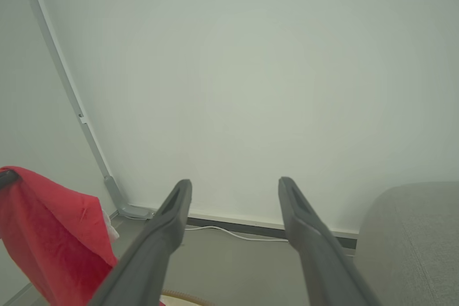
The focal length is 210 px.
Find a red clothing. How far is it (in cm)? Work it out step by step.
Pixel: (48, 217)
Edges: (15, 261), (88, 195)
Span in the image = sqrt((88 - 15)**2 + (261 - 195)**2) = 98 px
True span ~ 8.9 cm
Depth = focal length * true span / span in the image = 210 * 8.9 / 98 = 19.1 cm
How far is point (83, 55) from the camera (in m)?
0.70
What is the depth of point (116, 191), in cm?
92.5
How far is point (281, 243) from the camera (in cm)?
74.7
